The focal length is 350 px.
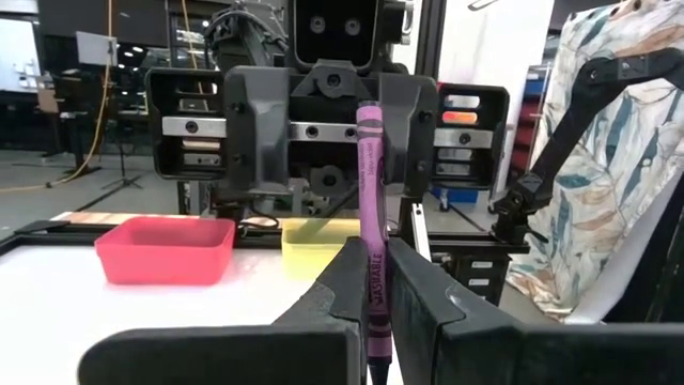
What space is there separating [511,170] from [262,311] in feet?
14.697

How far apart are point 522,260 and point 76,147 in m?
4.471

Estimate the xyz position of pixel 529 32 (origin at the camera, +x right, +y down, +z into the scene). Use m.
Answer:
(2.125, -1.887, 3.942)

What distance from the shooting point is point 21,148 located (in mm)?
3820

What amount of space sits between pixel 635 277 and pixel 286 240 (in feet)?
6.526

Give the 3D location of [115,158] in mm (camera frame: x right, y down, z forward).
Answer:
(-2519, -419, 3779)

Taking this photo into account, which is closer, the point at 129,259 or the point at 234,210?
the point at 129,259

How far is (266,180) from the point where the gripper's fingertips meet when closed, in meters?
0.089

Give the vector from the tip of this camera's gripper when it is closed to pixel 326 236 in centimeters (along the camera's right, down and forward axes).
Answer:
(-4.6, 6.0, 57.3)

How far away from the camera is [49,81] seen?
3553 millimetres

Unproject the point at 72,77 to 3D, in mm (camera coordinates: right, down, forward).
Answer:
(-2794, -1223, 3509)

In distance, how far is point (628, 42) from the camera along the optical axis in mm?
1727

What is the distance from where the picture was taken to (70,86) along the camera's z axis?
3529mm

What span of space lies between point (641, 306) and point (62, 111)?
16.568ft

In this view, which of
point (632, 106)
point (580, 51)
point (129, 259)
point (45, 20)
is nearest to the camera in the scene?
point (129, 259)

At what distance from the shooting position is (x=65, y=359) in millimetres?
382

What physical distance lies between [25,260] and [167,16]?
362.7 cm

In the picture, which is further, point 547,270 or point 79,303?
point 547,270

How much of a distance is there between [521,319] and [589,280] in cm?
42.5

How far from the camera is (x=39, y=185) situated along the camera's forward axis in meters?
3.289

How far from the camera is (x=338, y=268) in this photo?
0.273ft

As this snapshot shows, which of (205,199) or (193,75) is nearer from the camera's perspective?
(193,75)

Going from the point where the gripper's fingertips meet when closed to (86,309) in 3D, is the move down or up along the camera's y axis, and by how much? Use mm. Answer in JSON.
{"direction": "down", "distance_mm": 136}

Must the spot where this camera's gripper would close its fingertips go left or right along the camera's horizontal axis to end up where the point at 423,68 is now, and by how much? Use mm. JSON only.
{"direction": "right", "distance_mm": 133}

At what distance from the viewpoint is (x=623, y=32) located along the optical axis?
177.8 cm

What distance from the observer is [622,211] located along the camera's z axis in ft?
5.563

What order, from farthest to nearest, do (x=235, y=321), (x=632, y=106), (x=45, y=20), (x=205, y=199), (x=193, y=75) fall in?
(x=45, y=20) > (x=632, y=106) > (x=205, y=199) > (x=235, y=321) > (x=193, y=75)
